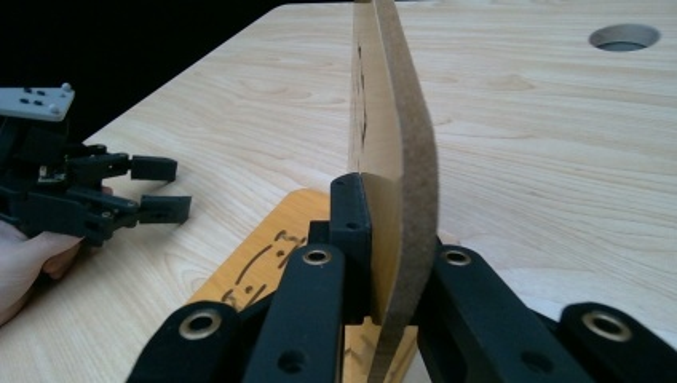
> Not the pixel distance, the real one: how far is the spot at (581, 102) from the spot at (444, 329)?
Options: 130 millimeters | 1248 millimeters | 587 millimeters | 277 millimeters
277 millimeters
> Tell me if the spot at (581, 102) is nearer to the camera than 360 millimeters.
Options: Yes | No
Yes
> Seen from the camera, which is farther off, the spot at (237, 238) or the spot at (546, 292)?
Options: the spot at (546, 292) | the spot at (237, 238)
the spot at (237, 238)
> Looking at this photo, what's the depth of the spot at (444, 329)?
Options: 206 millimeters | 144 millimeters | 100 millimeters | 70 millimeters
70 millimeters
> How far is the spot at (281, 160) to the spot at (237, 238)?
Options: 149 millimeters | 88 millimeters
88 millimeters
